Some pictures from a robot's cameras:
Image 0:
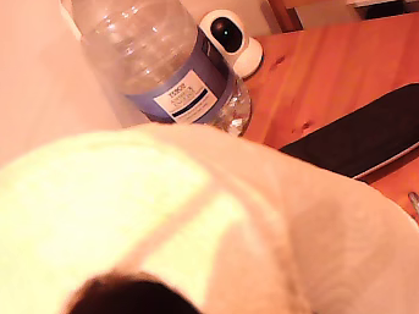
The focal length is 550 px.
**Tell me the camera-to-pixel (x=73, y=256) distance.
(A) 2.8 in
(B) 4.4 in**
B

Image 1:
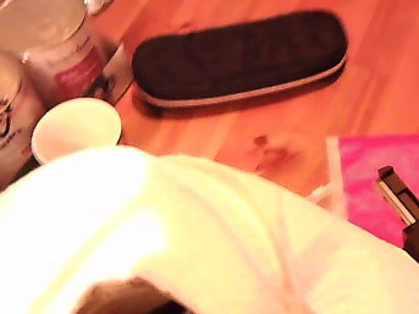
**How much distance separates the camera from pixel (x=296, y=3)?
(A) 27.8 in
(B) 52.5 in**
A

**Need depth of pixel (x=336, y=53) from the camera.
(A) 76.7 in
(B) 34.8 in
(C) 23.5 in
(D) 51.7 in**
C

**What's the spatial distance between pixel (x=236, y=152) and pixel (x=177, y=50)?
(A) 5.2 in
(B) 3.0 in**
A

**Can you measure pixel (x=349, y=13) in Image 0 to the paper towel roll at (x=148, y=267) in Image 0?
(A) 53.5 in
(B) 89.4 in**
A

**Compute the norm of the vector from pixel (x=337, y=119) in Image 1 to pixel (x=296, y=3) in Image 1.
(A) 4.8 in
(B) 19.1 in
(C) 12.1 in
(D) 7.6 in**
D

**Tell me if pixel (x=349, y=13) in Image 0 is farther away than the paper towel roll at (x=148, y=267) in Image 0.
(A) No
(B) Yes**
B

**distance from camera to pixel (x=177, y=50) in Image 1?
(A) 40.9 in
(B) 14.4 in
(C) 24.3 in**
C

